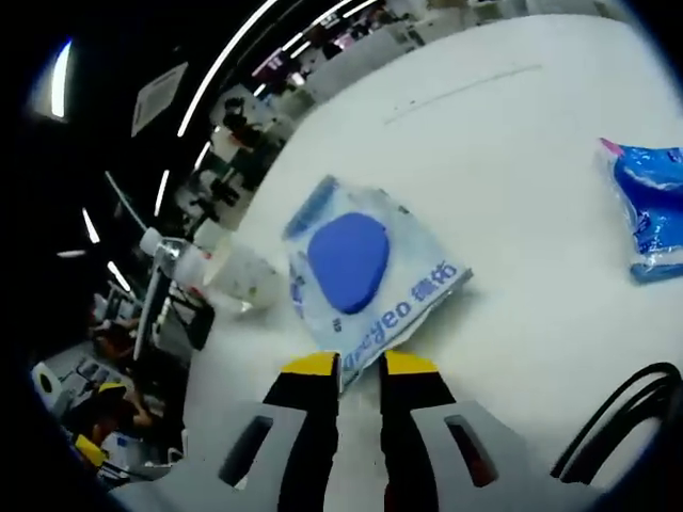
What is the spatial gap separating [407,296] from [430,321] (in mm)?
22

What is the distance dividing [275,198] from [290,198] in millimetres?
90

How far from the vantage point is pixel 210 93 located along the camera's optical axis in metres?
2.701

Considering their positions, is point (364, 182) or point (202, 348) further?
point (202, 348)

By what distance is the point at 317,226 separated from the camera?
0.243 metres

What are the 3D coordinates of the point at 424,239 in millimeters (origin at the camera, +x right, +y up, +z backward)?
(48, 7, -145)

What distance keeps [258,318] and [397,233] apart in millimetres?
199

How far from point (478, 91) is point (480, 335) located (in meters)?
0.294

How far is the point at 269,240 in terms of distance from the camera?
35.7cm

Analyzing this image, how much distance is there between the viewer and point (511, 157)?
138 millimetres

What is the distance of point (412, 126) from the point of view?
25.8 centimetres

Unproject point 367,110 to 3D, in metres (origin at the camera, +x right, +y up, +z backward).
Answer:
(0.033, 0.292, -0.407)

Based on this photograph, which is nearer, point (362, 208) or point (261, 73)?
point (362, 208)

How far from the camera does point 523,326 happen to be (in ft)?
0.285

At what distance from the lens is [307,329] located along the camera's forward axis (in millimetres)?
190

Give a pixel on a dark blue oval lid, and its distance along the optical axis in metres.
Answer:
(363, 273), 0.160 metres

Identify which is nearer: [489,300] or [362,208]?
[489,300]

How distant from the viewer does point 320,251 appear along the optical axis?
20.5 centimetres
